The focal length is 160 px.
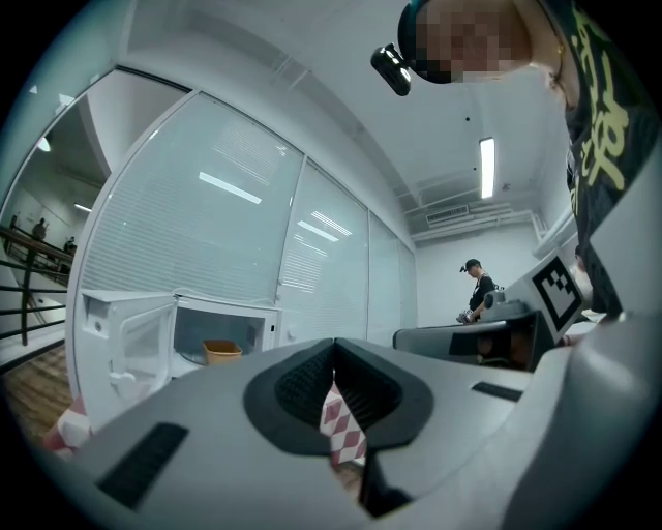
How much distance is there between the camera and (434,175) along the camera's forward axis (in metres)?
2.31

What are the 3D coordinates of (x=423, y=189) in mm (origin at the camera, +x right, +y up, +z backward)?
(1788, 1532, -2689)

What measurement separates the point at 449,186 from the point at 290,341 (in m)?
3.63

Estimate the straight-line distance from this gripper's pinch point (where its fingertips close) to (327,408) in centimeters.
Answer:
40.6

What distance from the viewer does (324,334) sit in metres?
1.14

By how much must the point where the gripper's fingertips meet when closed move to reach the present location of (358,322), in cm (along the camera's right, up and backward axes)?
(22.8, -49.9, -135.6)

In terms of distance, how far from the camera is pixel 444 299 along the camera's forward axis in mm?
2802

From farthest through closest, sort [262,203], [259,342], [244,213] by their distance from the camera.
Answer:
[262,203]
[244,213]
[259,342]

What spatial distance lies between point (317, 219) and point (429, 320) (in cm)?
304.6

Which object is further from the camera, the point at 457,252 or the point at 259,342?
the point at 457,252

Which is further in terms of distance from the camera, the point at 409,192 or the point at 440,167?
the point at 409,192

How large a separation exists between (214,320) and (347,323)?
104.4 cm

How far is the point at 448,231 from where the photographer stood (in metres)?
2.94

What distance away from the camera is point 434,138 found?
167.2cm

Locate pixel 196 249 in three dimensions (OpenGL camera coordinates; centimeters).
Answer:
(-67.4, 7.9, -61.1)

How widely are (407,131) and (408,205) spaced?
178.3 centimetres

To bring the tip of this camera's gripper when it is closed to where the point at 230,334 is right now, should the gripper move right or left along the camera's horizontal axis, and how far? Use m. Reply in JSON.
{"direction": "left", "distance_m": 0.485}

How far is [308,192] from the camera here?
123.1 centimetres

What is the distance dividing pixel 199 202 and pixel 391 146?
2.55 metres

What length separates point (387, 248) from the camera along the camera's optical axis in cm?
222.2

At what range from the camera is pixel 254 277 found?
82.7 cm

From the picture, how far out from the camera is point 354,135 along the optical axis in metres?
1.95

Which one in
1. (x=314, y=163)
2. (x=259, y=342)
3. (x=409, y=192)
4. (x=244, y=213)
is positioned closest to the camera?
(x=259, y=342)

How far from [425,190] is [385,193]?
967 mm

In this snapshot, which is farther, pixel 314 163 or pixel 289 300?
pixel 314 163

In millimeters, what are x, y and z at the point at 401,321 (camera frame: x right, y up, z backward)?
(1074, -880, -2288)

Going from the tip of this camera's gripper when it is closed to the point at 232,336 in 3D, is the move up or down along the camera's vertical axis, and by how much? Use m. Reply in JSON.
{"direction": "down", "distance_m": 0.273}
